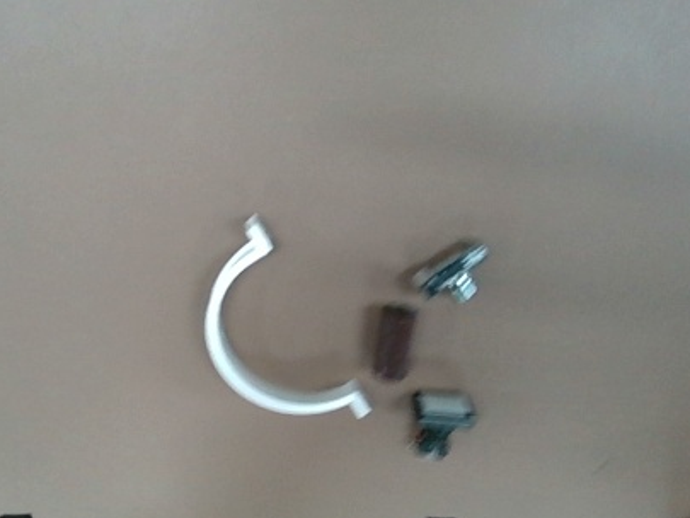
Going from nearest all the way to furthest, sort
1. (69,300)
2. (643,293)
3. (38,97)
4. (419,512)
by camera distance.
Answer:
(38,97)
(69,300)
(643,293)
(419,512)

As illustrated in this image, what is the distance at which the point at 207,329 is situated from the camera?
21.64 inches

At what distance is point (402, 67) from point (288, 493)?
40.0cm

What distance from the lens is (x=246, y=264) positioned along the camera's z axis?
538 millimetres

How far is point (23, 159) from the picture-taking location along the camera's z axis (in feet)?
1.651

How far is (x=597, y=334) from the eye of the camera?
0.601 meters

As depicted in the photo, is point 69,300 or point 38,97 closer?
point 38,97

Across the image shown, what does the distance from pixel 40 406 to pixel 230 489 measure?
0.649ft

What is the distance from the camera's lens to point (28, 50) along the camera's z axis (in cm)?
47.9

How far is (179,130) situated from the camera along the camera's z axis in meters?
0.509

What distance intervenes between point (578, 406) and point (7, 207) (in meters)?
0.531

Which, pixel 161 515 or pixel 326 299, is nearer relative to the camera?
pixel 326 299

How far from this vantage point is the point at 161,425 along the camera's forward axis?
591mm

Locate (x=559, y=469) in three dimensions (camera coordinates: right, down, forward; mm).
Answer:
(205, 203, 646)

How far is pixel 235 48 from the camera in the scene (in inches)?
19.49

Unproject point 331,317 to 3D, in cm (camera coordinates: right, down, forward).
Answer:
(-1.3, 5.1, 57.3)

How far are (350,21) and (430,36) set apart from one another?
0.060m

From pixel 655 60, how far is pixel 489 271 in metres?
0.197

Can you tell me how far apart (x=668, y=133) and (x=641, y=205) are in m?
0.058

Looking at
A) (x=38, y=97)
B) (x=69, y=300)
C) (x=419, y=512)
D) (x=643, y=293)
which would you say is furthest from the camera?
(x=419, y=512)

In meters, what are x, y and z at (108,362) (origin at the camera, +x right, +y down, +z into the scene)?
(-0.211, 0.092, 0.566)

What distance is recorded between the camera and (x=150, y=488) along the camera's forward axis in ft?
2.008

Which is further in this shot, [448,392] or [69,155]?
[448,392]
